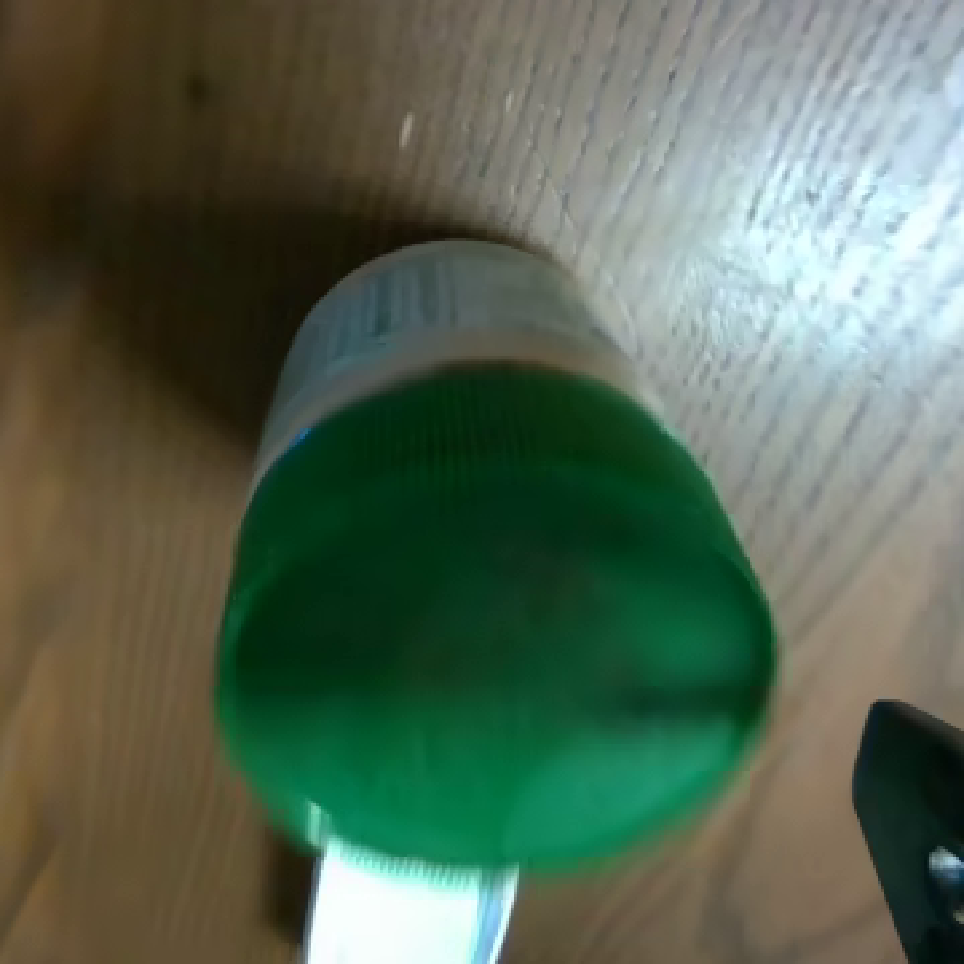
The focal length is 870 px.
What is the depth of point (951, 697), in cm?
21.4
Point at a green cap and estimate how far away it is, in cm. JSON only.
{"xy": [499, 654], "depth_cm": 9.0}
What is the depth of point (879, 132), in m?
0.15
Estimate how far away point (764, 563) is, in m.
0.19
